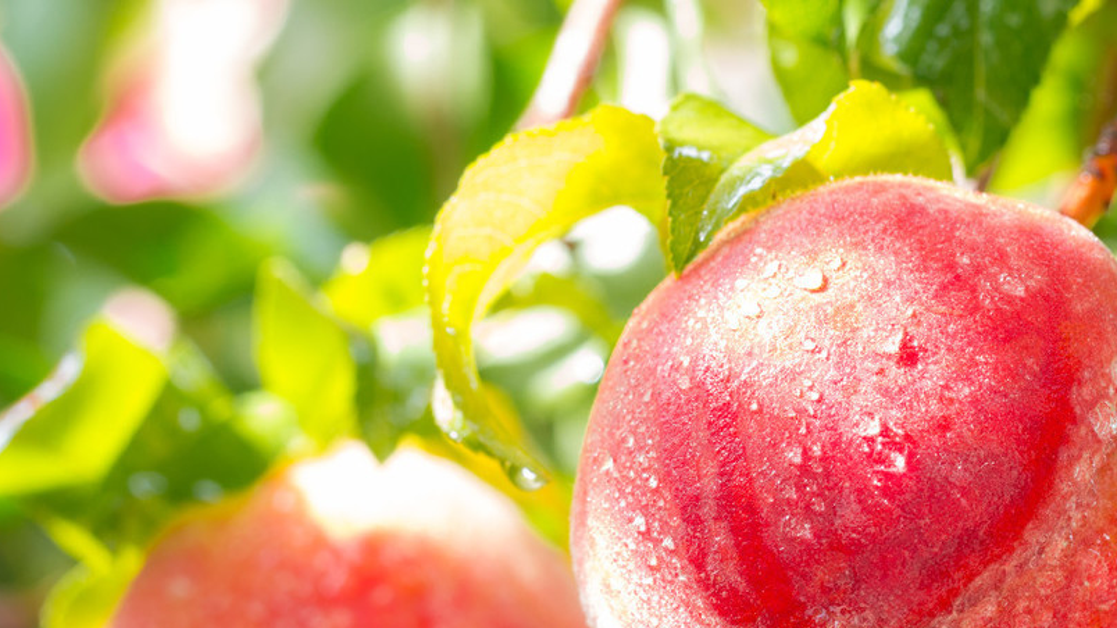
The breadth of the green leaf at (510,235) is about 26 millimetres.
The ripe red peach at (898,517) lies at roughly 250 millimetres from the camera.
